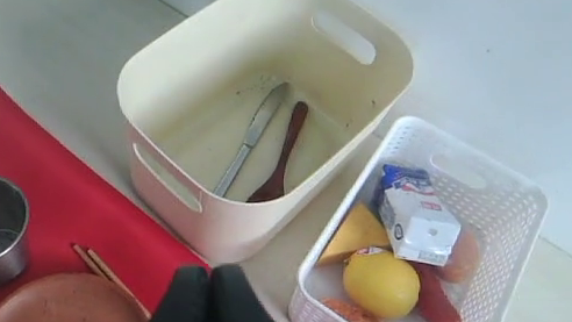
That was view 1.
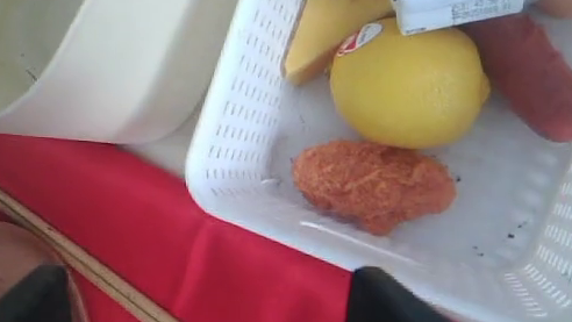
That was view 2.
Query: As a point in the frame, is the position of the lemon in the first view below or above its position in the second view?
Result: Below
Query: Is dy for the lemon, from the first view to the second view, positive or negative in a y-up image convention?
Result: Positive
